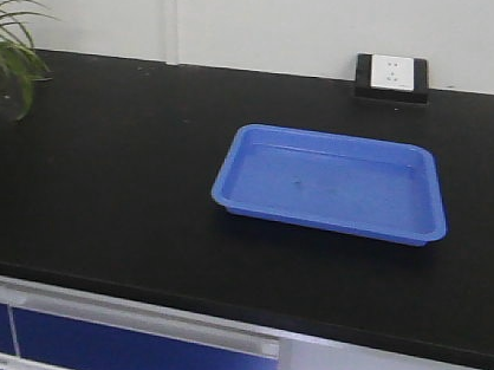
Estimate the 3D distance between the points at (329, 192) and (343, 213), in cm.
5.5
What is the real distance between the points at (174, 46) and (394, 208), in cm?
68.8
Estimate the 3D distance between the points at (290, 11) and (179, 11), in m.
0.26
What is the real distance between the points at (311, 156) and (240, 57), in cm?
41.8
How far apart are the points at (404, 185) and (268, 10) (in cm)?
53.3
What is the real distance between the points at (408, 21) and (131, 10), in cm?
62.7
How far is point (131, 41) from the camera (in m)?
1.40
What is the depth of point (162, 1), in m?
1.33
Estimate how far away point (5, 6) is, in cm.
144.2
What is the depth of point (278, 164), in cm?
99.1
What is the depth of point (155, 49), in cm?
138.9
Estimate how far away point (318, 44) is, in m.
1.30
